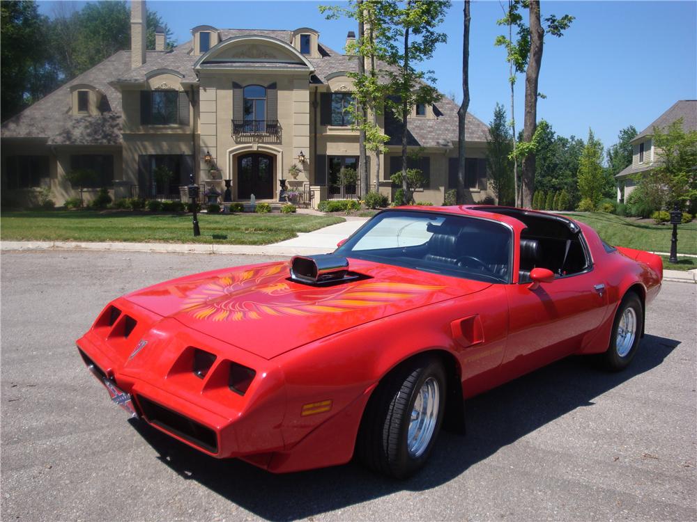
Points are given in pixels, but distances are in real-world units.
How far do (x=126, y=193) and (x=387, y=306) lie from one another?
2985 cm

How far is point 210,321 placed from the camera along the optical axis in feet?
10.2

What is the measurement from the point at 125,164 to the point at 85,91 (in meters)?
5.44

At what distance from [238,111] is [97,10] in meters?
41.9

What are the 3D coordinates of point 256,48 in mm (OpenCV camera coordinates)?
(-4521, -10425, 29234)

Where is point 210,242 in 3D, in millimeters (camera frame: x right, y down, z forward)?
(-3245, -435, 14078)

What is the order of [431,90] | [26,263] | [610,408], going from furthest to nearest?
[431,90] > [26,263] > [610,408]

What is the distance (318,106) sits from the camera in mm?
30719

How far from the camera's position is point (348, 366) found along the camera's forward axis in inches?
110

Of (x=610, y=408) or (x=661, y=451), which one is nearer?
(x=661, y=451)

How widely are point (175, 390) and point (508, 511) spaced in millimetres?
1711

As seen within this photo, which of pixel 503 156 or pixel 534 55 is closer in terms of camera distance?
pixel 534 55

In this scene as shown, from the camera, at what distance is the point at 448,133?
1340 inches

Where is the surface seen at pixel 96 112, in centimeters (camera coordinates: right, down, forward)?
(-1386, -818, 3284)

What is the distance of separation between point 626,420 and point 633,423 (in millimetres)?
63

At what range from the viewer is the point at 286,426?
262cm

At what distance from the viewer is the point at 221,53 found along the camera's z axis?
1153 inches

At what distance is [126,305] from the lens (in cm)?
368

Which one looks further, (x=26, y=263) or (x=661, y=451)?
(x=26, y=263)

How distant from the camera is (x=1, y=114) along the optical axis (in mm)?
36469

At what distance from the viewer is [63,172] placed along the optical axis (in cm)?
3212

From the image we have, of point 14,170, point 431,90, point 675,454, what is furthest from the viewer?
point 14,170

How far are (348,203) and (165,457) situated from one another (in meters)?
22.9
